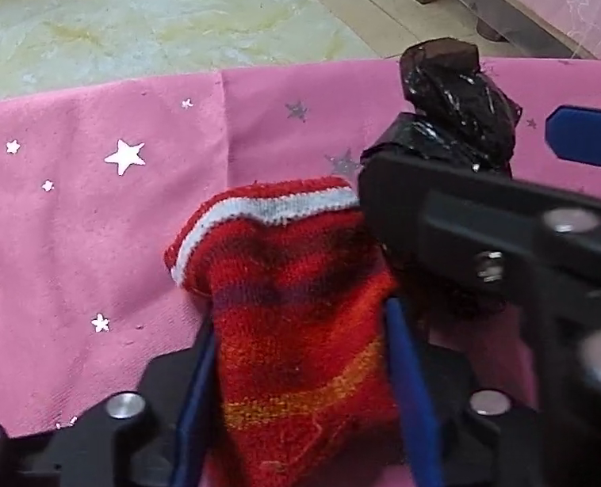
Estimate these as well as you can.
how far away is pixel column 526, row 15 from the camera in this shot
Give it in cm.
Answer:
Roughly 131.7 centimeters.
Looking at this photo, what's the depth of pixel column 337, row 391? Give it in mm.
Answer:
Roughly 108 millimeters.
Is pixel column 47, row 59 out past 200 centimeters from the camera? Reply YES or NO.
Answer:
NO.
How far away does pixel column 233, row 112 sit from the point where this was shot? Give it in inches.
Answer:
Roughly 6.8 inches.
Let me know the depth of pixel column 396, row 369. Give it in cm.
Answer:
Roughly 10.1 centimeters.
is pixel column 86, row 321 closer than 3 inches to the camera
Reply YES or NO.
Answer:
NO.
